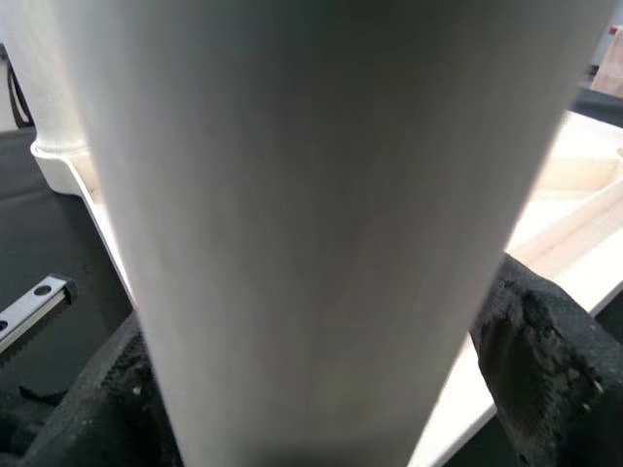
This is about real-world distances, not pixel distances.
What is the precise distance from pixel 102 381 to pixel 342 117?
54 millimetres

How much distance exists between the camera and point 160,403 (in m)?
0.064

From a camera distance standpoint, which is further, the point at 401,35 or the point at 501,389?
the point at 501,389

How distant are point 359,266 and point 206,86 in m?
0.026

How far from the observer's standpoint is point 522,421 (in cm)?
6.6

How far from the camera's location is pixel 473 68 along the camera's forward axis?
0.038 m

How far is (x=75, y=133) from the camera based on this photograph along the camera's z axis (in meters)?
0.347

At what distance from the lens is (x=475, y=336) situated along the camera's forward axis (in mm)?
81

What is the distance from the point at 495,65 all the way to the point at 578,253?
0.993ft

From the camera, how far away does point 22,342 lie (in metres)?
0.164

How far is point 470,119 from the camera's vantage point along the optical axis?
4.0 cm

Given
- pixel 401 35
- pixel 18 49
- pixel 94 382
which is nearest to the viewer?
pixel 401 35

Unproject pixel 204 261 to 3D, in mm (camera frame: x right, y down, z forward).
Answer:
(-13, 4, 48)

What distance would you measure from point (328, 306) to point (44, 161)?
1.265 feet

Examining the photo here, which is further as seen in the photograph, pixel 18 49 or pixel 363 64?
pixel 18 49

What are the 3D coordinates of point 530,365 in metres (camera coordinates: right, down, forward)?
(0.037, 0.023, 0.064)

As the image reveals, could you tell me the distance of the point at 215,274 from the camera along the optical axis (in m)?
0.049

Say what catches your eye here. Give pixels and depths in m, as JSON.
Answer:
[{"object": "leg", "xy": [321, 215], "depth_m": 0.044}]
